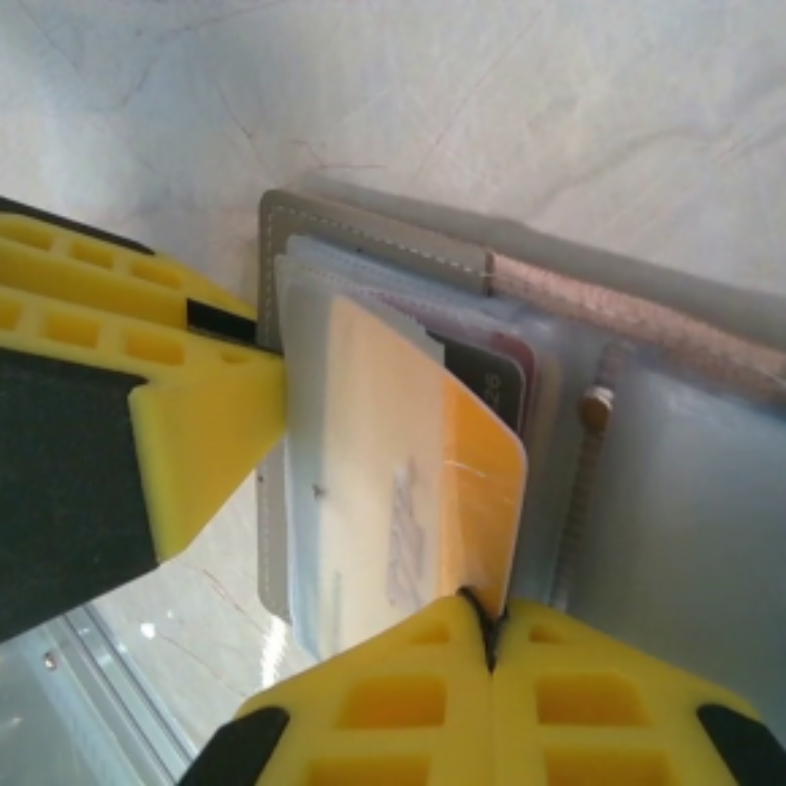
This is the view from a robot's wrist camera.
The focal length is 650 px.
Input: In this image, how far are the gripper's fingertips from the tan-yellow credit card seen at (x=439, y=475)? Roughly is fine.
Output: 1 inch
